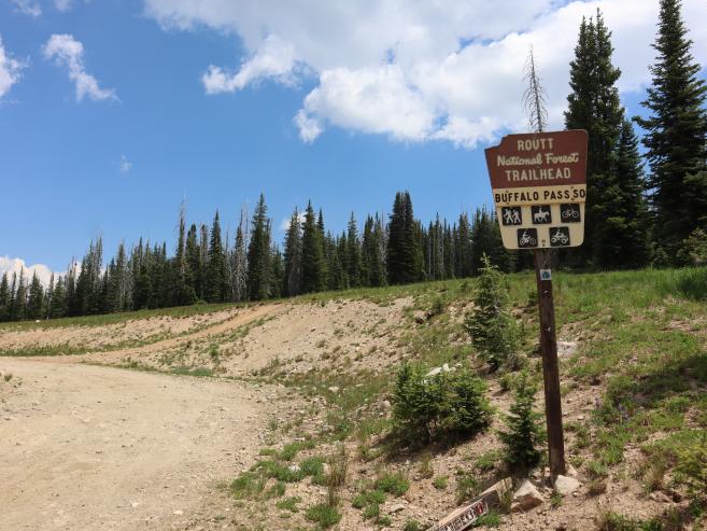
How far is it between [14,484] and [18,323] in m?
56.1

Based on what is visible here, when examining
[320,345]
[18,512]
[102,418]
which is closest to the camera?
[18,512]

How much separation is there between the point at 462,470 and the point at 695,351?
558 cm

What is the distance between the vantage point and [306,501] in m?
7.42

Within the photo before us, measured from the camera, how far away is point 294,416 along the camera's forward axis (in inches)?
546

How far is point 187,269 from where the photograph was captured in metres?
75.5

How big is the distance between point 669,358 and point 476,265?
235ft

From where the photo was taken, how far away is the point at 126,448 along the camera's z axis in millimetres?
9996

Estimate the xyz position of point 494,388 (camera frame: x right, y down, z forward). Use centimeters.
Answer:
(361, 317, 1148)

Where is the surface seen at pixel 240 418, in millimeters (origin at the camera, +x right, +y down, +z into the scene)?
(-3581, 4833, 13714)

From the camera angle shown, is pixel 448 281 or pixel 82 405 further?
pixel 448 281

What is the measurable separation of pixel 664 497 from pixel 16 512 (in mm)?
9181

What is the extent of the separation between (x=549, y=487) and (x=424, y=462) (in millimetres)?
2363

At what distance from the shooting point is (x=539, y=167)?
6825 mm

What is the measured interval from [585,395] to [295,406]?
9.48 metres

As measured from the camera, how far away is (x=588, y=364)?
10104 millimetres

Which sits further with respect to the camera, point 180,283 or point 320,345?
point 180,283

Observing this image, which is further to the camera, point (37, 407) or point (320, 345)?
point (320, 345)

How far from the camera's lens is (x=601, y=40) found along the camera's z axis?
1316 inches

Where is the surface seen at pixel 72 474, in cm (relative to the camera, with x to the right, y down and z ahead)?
(-545, 405, 828)

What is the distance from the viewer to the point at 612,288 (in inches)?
636

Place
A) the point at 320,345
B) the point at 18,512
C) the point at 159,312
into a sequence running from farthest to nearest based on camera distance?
the point at 159,312 > the point at 320,345 > the point at 18,512

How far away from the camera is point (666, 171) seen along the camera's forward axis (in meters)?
23.1
